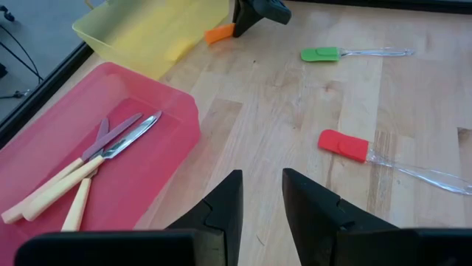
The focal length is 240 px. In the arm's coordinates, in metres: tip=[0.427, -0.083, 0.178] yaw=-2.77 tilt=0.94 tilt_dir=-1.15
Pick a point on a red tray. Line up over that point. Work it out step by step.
Red tray: pixel (44, 159)
Going straight down, the gripper lands at: (259, 245)
Error right in the image ≈ -0.298 m
Error up in the image ≈ 0.113 m
Image right, in the arm's axes = (cos(yaw), sin(yaw)) = (cos(-2.77), sin(-2.77)) = (-0.932, -0.363)
Image up, in the arm's axes = (-sin(yaw), cos(yaw)) = (0.363, -0.932)
Move = error right × image right + error up × image up = -0.298 × (-0.932, -0.363) + 0.113 × (0.363, -0.932) = (0.319, 0.003) m
Goal = tip + move = (0.427, -0.083) + (0.319, 0.003) = (0.746, -0.080) m
Length of the move = √(0.319² + 0.003²) = 0.319 m
Lined up to begin with (within 0.02 m)? 0.319 ≥ 0.02, so no
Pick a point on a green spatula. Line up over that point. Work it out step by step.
Green spatula: pixel (320, 54)
Going straight down, the gripper lands at: (259, 245)
Error right in the image ≈ 0.116 m
Error up in the image ≈ 0.286 m
Image right, in the arm's axes = (cos(yaw), sin(yaw)) = (cos(-2.77), sin(-2.77)) = (-0.932, -0.363)
Image up, in the arm's axes = (-sin(yaw), cos(yaw)) = (0.363, -0.932)
Move = error right × image right + error up × image up = 0.116 × (-0.932, -0.363) + 0.286 × (0.363, -0.932) = (-0.004, -0.309) m
Goal = tip + move = (0.427, -0.083) + (-0.004, -0.309) = (0.423, -0.392) m
Length of the move = √((-0.004)² + (-0.309)²) = 0.309 m
Lined up to begin with (within 0.02 m)? 0.309 ≥ 0.02, so no
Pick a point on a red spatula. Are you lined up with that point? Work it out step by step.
Red spatula: pixel (344, 145)
Going straight down, the gripper lands at: (259, 245)
Error right in the image ≈ 0.114 m
Error up in the image ≈ 0.114 m
Image right, in the arm's axes = (cos(yaw), sin(yaw)) = (cos(-2.77), sin(-2.77)) = (-0.932, -0.363)
Image up, in the arm's axes = (-sin(yaw), cos(yaw)) = (0.363, -0.932)
Move = error right × image right + error up × image up = 0.114 × (-0.932, -0.363) + 0.114 × (0.363, -0.932) = (-0.065, -0.148) m
Goal = tip + move = (0.427, -0.083) + (-0.065, -0.148) = (0.362, -0.231) m
Length of the move = √((-0.065)² + (-0.148)²) = 0.162 m
Lined up (within 0.02 m)? 0.162 ≥ 0.02, so no
